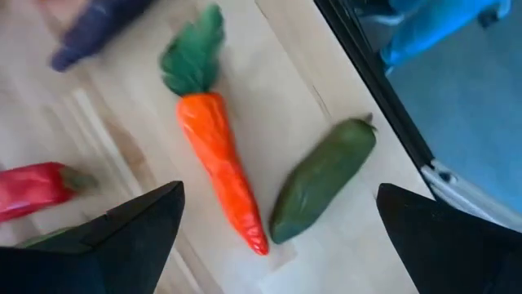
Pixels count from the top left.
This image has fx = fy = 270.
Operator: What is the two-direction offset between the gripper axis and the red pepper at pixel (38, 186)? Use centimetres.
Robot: 17.9 left, then 3.8 down
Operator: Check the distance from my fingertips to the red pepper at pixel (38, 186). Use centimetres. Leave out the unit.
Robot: 19.8
